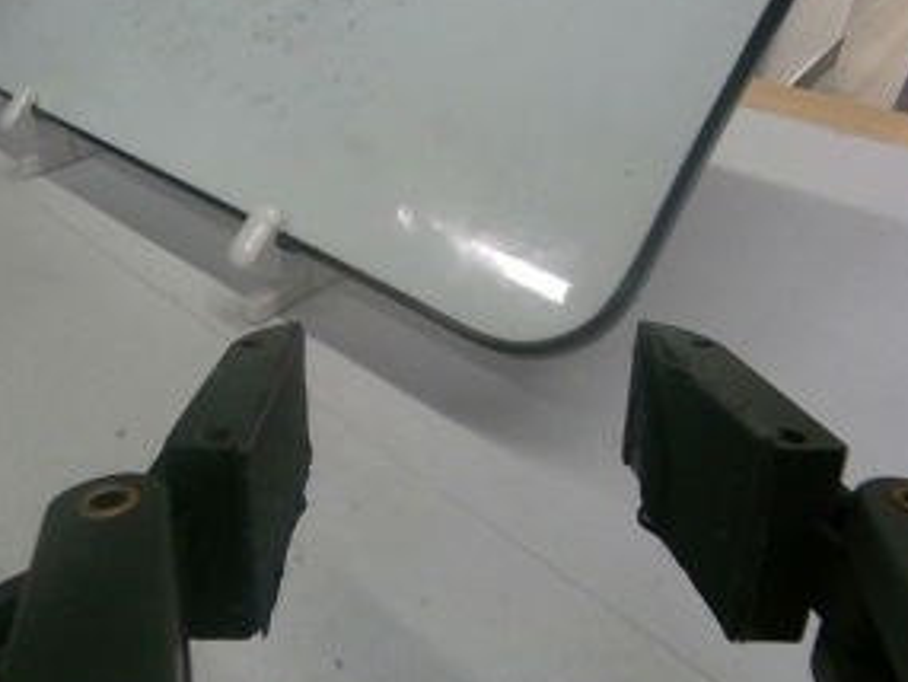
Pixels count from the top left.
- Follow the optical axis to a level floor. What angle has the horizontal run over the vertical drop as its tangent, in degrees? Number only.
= 48
